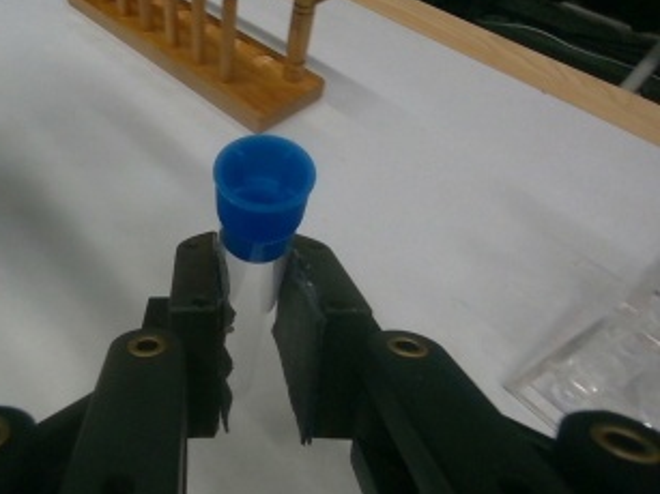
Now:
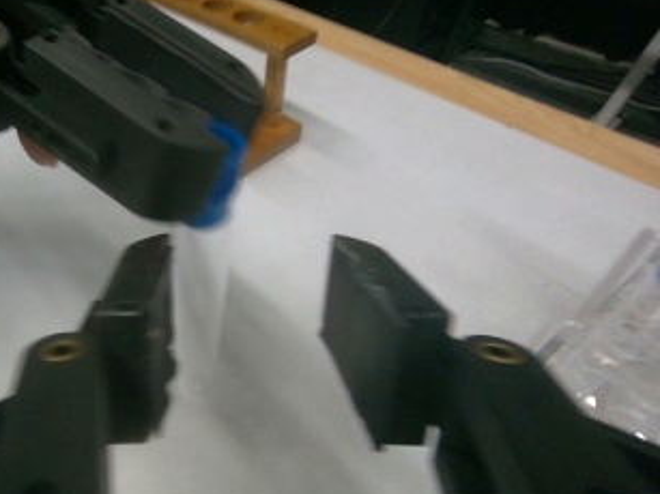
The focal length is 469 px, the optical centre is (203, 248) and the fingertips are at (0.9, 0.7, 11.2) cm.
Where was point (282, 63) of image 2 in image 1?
[310, 10]
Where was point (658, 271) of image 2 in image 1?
out of view
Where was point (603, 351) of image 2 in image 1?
[654, 335]
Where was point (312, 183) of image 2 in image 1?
[333, 144]
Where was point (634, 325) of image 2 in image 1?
out of view
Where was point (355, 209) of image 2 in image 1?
[378, 174]
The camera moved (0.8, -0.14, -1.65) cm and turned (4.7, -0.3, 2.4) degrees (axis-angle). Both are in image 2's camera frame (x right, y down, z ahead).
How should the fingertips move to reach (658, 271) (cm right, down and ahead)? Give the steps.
Same point in image 1: out of view, so can't triangulate
Depth by eye: about 18.5 cm
Right of the camera: about 18.1 cm
Down from the camera: about 0.9 cm
From the fingertips = (right, down, depth) - fingertips = (18.1, 0.9, 18.5) - (0.9, 0.7, 11.2) = (17.2, 0.2, 7.3) cm
If I closed now, would that point be between the fingertips? no
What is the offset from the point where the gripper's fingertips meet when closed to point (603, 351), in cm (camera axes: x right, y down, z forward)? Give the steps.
Same point in image 1: (654, 335)
Lens distortion: small
Corrected for the turn = (654, 335) rotated by (-4.7, 0.3, -2.4) degrees = (671, 356)
Disparity in x = 671 - 603 = 68 px
Pixels from centre = 671 - 203 = 468 px
Depth = (focal length * move right - pixels from centre * move ahead) / disparity = (469 * 0.8 - 468 * (-1.65)) / 68 = (375.2 - (-772.2)) / 68 = 1147.4 / 68 = 16.9 cm
Right of the camera: about 14.6 cm
Down from the camera: about 3.8 cm
From the fingertips = (right, down, depth) - fingertips = (14.6, 3.8, 16.9) - (0.9, 0.7, 11.2) = (13.7, 3.1, 5.7) cm
If I closed now, would that point be between the fingertips? no
